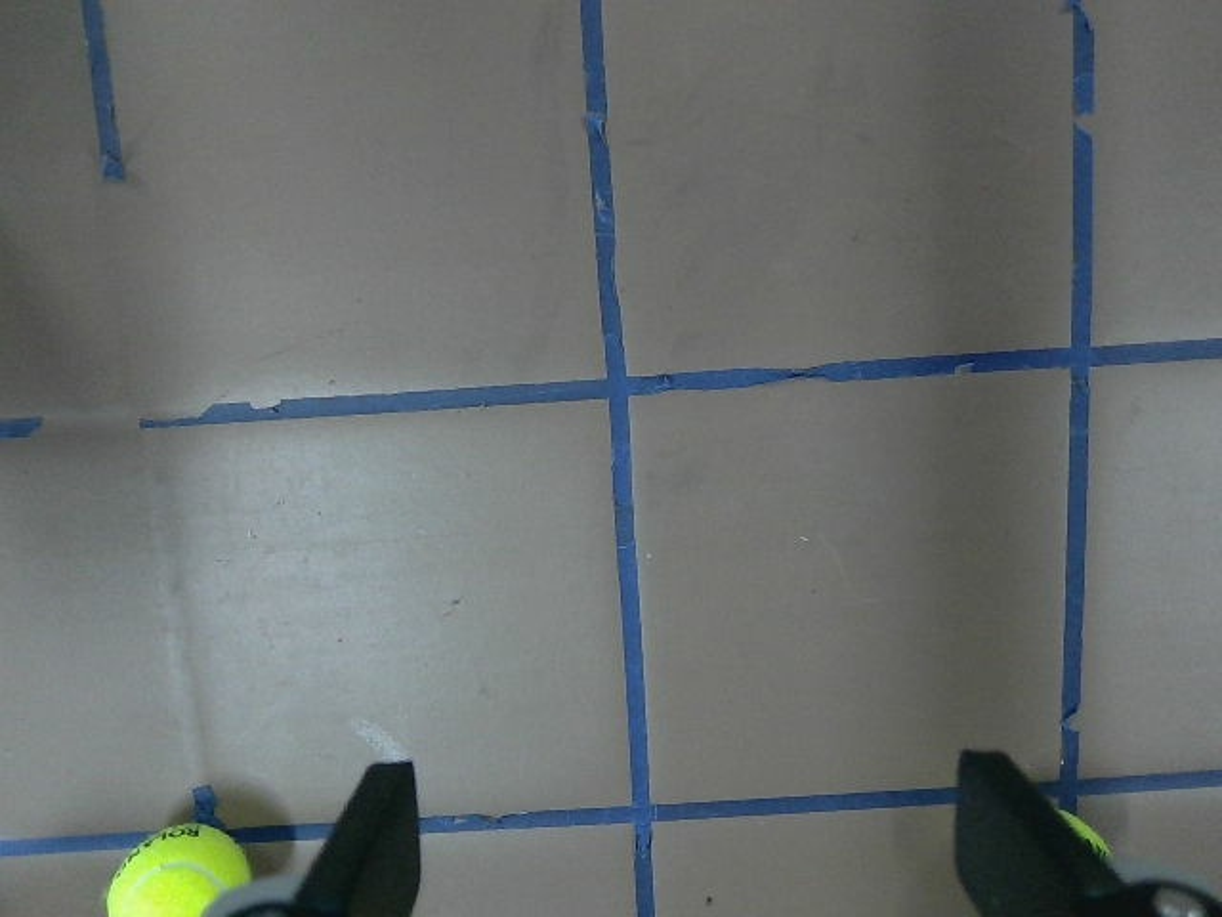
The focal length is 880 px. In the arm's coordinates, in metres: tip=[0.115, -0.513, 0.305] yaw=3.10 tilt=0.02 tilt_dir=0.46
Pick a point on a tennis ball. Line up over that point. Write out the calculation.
Tennis ball: pixel (180, 870)
Where the gripper would land: (650, 509)
Error right in the picture ≈ -0.242 m
Error up in the picture ≈ -0.174 m
Picture right, in the arm's axes = (cos(yaw), sin(yaw)) = (cos(3.10), sin(3.10)) = (-0.999, 0.042)
Picture up, in the arm's axes = (-sin(yaw), cos(yaw)) = (-0.042, -0.999)
Move = error right × picture right + error up × picture up = -0.242 × (-0.999, 0.042) + (-0.174) × (-0.042, -0.999) = (0.249, 0.164) m
New position = tip + move = (0.115, -0.513) + (0.249, 0.164) = (0.364, -0.349) m
Length of the move = √(0.249² + 0.164²) = 0.298 m
Lined up before the move (within 0.02 m)? 0.298 ≥ 0.02, so no
